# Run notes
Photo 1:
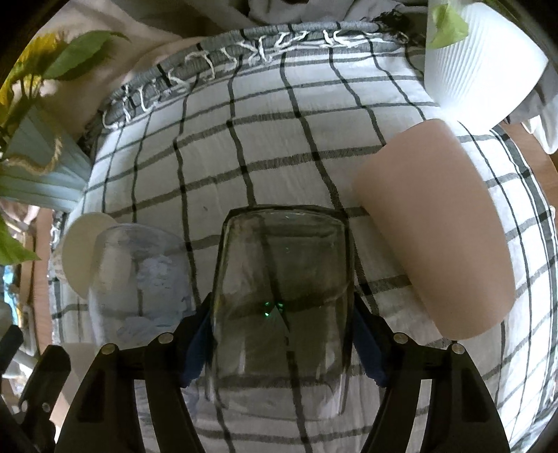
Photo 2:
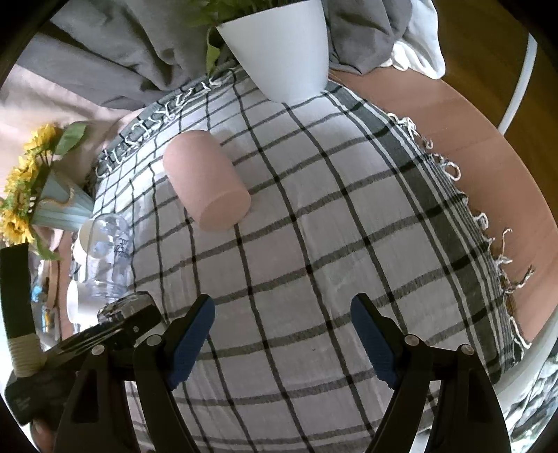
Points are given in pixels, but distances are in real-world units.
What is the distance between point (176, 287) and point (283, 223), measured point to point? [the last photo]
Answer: It comes to 14.2 cm.
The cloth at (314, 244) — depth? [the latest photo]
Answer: Close to 19.1 cm.
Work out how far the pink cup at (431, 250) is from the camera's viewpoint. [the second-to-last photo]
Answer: I'd say 8.1 cm.
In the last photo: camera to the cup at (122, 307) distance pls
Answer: About 14.0 cm from the camera.
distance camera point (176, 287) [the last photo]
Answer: I'd say 22.0 cm.
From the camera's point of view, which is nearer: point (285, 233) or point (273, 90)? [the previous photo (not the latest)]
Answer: Point (285, 233) is closer.
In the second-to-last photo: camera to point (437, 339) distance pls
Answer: Estimated at 10.5 cm.
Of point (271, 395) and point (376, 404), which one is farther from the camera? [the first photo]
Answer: The farther one is point (376, 404).
